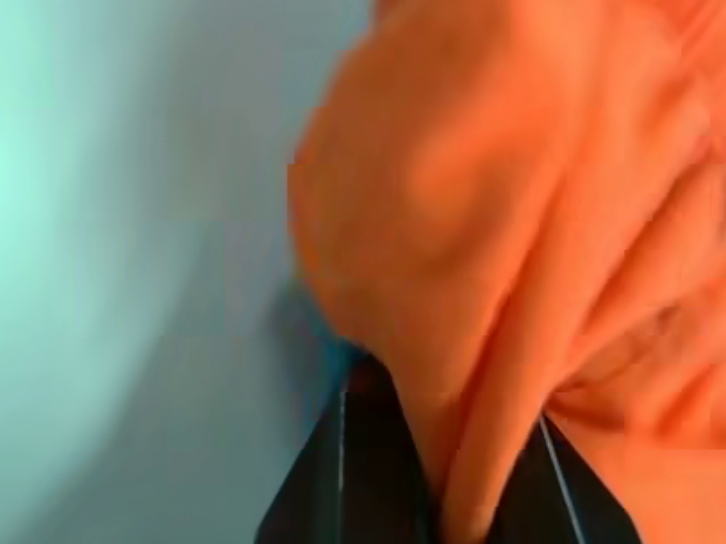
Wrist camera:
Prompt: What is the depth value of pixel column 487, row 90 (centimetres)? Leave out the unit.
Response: 7.3

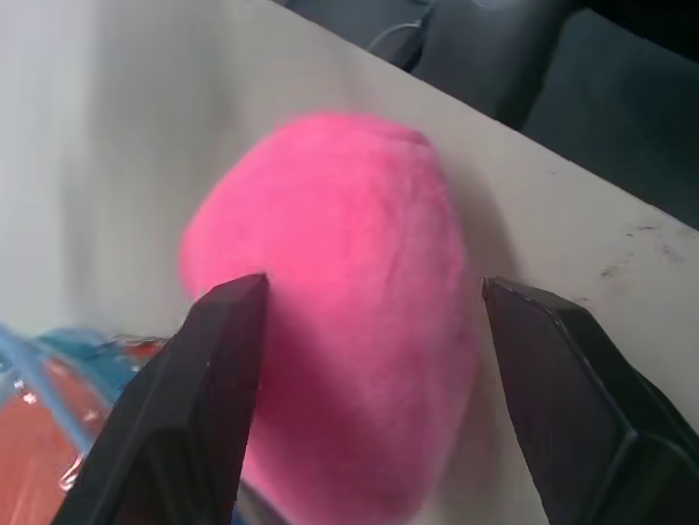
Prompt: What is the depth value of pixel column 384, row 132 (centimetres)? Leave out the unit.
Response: 10.3

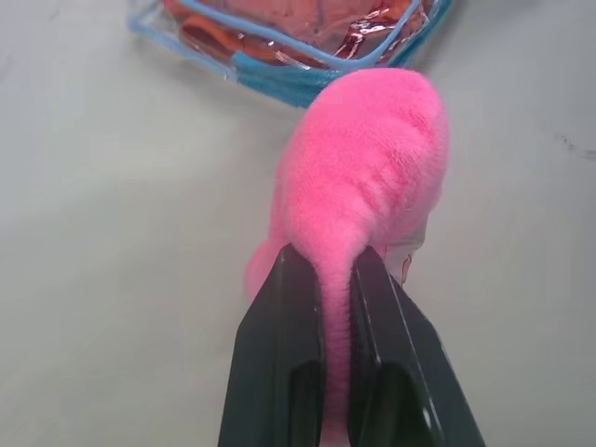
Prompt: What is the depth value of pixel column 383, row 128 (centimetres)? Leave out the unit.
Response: 8.7

